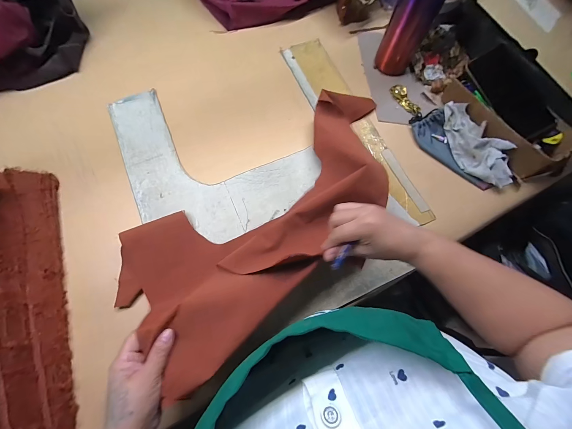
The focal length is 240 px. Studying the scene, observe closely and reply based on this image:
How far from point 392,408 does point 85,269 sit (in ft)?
1.476

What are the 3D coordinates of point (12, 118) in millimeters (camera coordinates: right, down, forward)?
(-519, -183, 456)

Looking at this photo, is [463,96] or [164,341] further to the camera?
[463,96]

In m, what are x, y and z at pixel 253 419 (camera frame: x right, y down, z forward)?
(-0.026, 0.163, 0.192)

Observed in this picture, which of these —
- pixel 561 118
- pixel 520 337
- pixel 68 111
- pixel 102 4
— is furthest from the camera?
pixel 102 4

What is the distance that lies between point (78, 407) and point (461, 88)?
2.597 ft

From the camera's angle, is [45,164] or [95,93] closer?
[45,164]

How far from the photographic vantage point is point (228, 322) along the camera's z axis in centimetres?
29.2

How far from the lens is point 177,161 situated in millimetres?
444

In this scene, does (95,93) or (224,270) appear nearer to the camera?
(224,270)

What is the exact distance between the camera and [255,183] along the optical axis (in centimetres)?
43.5

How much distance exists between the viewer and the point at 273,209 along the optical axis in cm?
42.3

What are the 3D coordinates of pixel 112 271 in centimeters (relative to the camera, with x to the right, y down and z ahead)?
(-27.7, 9.1, 38.4)

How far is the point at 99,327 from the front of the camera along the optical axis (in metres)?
0.362

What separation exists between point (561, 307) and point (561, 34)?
417mm

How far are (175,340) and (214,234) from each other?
0.167 meters

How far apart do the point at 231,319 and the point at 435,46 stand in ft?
2.078

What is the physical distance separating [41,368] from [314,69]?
0.676m

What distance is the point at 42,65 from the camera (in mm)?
464

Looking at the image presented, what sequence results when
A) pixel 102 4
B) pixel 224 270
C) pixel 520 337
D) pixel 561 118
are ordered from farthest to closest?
pixel 102 4 → pixel 561 118 → pixel 224 270 → pixel 520 337

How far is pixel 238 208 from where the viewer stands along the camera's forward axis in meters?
0.420

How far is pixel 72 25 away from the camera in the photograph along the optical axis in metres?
0.467

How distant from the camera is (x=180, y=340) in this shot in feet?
0.961
